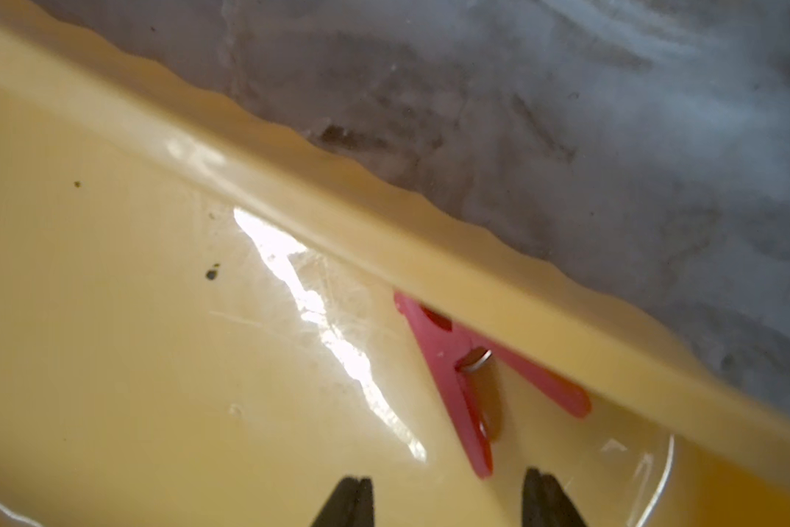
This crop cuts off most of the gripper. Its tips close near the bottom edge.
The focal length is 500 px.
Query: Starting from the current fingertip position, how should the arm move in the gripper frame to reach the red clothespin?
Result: 0.1 cm right, 1.1 cm up, 2.9 cm forward
